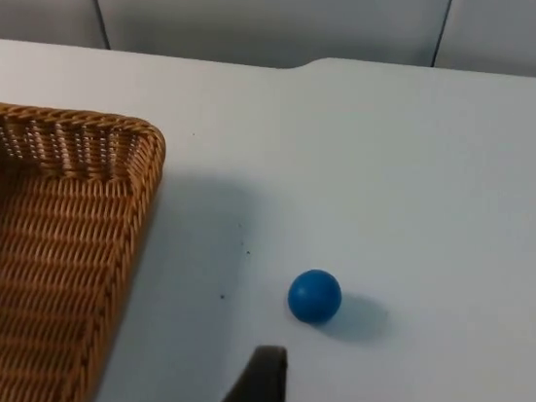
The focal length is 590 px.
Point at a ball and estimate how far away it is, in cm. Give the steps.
Location: (314, 296)
Opposite edges: (302, 321), (327, 271)
Apparent span = sqrt((327 - 302)^2 + (321 - 271)^2) = 56 px
Actual span ≈ 4.4 cm
Depth = focal length * actual span / apparent span = 590 * 4.4 / 56 = 46.4 cm
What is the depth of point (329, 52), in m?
0.72
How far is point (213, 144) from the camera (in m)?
0.60
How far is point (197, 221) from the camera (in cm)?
54.5
